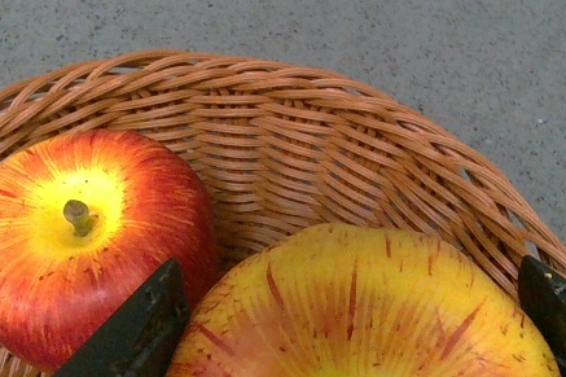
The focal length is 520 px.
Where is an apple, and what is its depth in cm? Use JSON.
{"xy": [358, 356], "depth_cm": 7.3}
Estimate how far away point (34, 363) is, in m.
0.132
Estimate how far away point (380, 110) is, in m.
0.184
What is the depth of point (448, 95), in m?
0.279
